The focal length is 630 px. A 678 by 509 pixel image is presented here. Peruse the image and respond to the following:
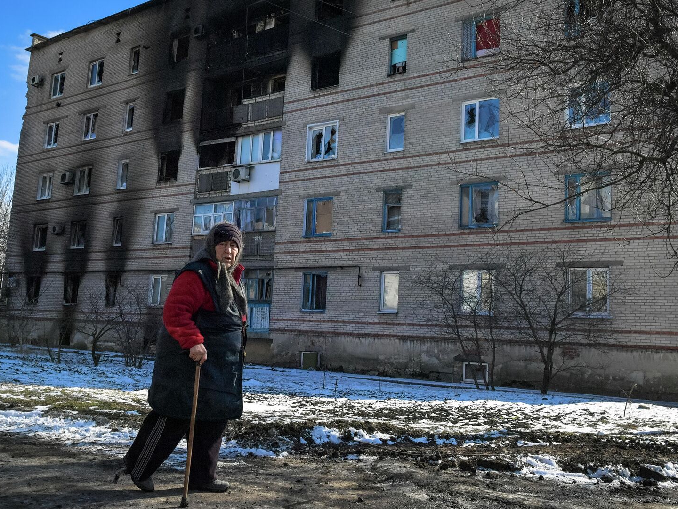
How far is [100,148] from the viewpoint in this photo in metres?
28.9

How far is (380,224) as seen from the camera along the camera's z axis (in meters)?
20.0

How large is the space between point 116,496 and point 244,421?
9.78ft

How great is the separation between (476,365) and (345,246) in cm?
587

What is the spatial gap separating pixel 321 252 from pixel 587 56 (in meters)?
14.3

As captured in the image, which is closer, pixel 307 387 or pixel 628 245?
pixel 307 387

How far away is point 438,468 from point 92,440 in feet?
10.5

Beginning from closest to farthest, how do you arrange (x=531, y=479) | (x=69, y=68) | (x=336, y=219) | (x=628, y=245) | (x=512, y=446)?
1. (x=531, y=479)
2. (x=512, y=446)
3. (x=628, y=245)
4. (x=336, y=219)
5. (x=69, y=68)

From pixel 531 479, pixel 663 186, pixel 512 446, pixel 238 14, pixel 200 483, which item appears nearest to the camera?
pixel 200 483

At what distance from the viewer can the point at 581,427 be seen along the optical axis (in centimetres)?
811

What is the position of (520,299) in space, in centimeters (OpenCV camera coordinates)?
(418, 105, 1443)

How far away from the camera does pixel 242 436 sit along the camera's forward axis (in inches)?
244

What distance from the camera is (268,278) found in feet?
75.4

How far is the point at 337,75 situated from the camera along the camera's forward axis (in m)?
22.7

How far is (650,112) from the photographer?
24.5ft

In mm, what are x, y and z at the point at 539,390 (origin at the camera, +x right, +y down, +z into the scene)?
(5160, 3491, 16098)

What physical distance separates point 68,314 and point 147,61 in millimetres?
11775

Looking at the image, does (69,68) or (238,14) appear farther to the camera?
(69,68)

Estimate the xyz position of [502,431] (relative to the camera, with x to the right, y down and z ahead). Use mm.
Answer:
(1911, 2060, 7320)

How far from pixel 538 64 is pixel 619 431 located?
15.4 ft

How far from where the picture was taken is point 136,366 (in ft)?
52.2

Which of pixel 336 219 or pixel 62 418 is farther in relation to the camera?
pixel 336 219

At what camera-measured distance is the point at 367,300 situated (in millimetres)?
19930
